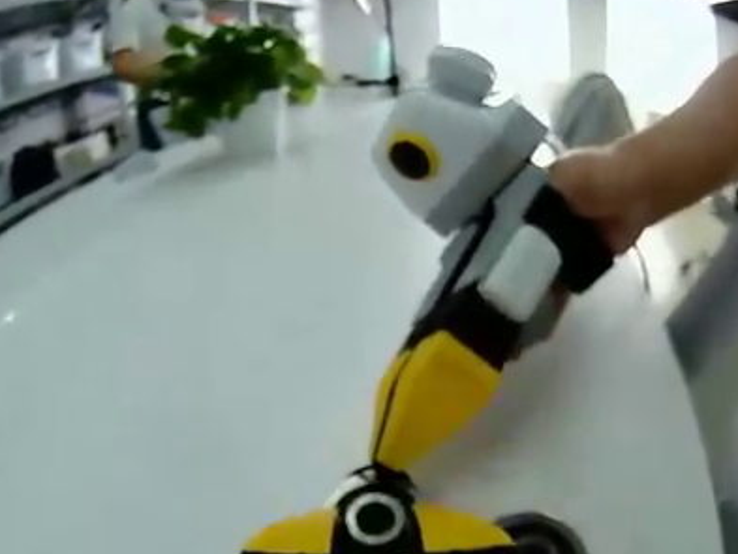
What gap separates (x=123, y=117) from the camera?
233.4 cm

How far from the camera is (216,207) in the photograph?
48.1 centimetres

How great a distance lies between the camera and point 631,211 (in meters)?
0.184

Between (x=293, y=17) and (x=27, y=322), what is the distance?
457.2cm

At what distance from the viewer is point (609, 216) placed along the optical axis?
188mm

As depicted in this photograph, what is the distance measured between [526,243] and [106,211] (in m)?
0.685

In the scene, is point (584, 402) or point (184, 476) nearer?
point (184, 476)

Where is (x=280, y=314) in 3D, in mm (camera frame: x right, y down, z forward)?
(-57, 24, 255)

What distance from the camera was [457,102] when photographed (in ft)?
0.559

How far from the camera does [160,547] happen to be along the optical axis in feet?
0.381

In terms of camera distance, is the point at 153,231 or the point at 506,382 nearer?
the point at 506,382

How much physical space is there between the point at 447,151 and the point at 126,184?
821 millimetres

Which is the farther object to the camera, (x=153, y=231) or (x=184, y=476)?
(x=153, y=231)

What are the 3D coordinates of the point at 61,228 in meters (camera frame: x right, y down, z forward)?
(-0.547, -0.107, 0.557)

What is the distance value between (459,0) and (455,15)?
230 millimetres

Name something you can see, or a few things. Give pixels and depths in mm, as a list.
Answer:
- potted plant [222,64]: 614 mm
- small metal wheel [376,517]: 108 mm

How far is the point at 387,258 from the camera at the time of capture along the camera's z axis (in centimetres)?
31.4

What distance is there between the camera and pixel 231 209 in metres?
0.465
